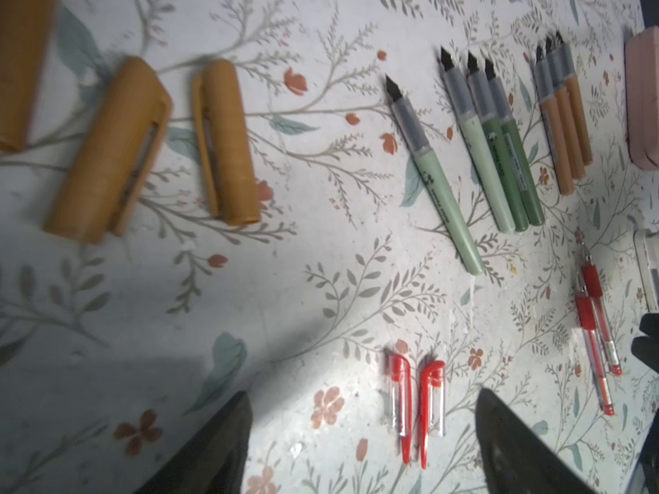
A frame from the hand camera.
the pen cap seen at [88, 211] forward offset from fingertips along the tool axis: 1.3 cm
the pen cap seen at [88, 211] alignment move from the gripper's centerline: Left by 7.9 cm, then up by 6.0 cm
